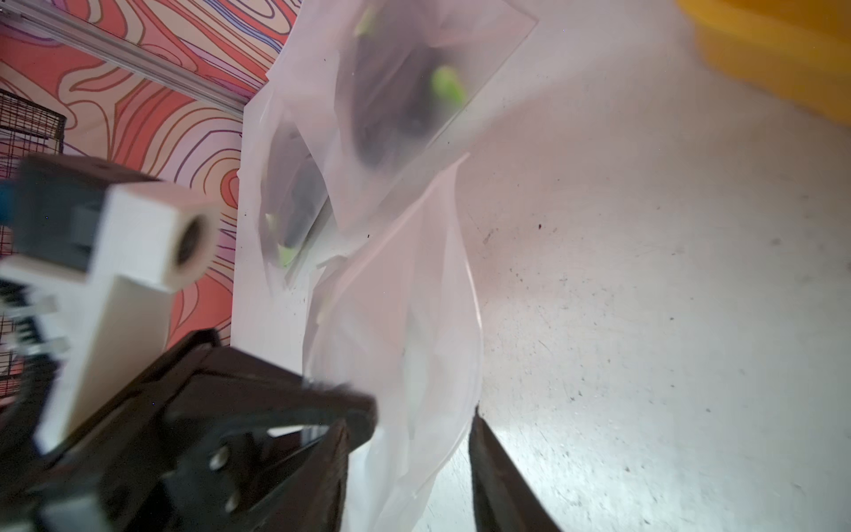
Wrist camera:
Point the gripper at the bag at (379,69): going by the camera picture, up or down?
A. down B. up
B
Robot self-check: advance 50 centimeters in gripper direction; still short of the bag at (379,69)?
A. Yes B. No
B
Figure out whether the bag at (379,69) lies left or right of the hand.
A. right B. left
B
